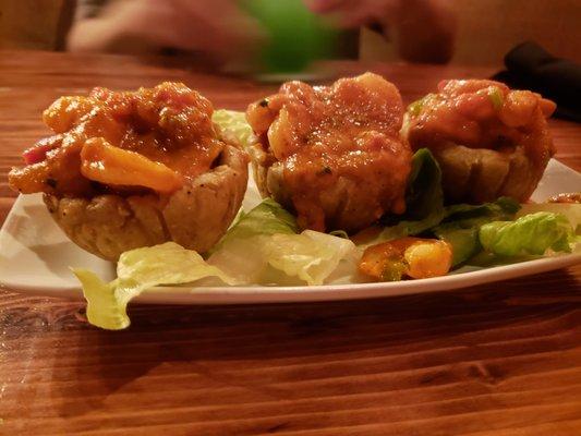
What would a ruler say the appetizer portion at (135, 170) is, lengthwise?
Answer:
Roughly 7.3 centimetres at its longest.
